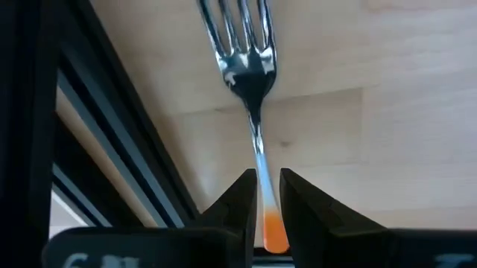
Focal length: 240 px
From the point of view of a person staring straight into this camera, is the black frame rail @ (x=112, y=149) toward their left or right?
Right
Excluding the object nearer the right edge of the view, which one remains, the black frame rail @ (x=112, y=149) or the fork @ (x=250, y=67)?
The black frame rail
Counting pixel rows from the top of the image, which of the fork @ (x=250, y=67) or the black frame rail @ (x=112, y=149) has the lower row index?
The fork
